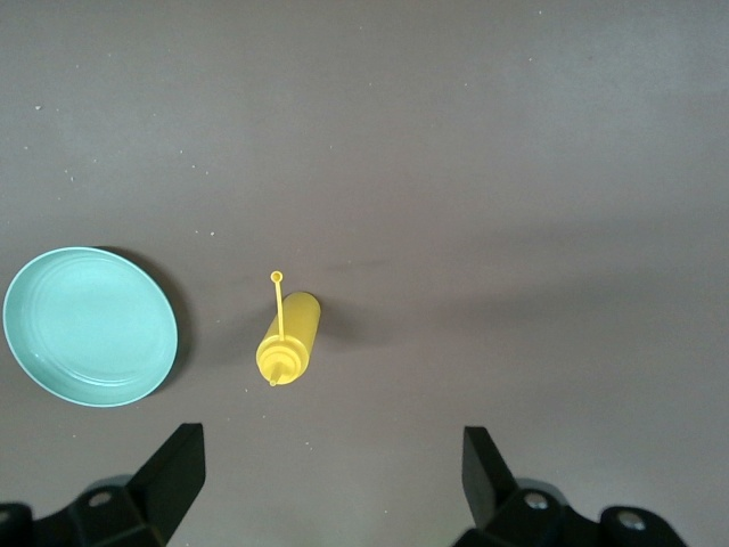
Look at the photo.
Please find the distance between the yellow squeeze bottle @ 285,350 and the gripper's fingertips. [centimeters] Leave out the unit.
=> 23.1
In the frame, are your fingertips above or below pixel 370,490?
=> above
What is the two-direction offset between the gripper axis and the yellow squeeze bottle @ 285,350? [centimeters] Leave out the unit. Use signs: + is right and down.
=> (-5.9, 3.2)
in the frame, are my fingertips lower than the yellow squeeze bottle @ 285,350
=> yes
